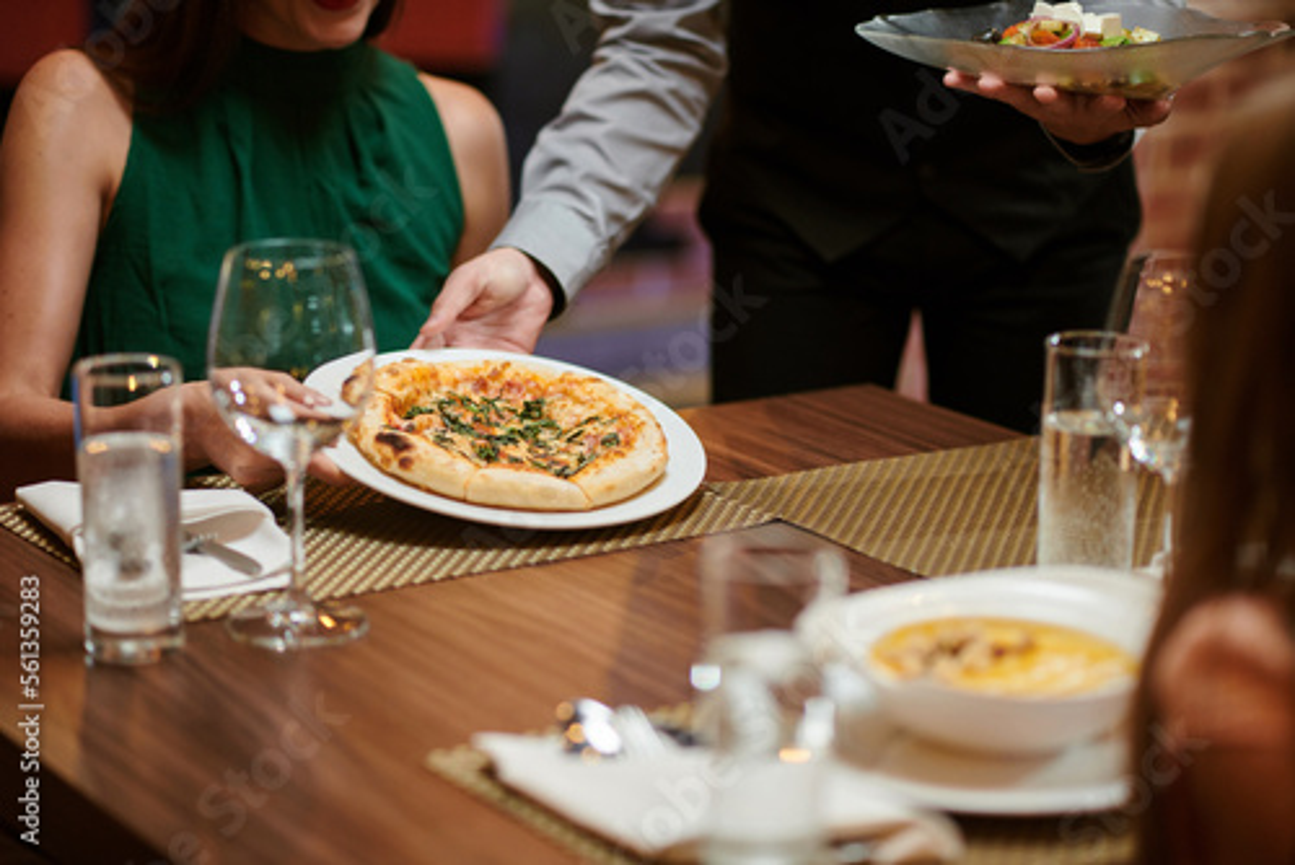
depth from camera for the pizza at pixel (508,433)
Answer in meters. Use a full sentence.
Looking through the camera, the pizza at pixel (508,433) is about 1.923 meters away.
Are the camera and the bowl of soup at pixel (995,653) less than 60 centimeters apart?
no
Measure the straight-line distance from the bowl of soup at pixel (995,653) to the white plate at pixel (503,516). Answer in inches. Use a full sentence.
A straight line from the bowl of soup at pixel (995,653) to the white plate at pixel (503,516) would be 18.1 inches long.
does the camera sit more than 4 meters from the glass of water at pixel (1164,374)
no
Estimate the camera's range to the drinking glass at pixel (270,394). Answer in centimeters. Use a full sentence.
The distance from the camera to the drinking glass at pixel (270,394) is 155.3 centimeters.
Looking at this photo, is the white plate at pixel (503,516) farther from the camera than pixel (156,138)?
no
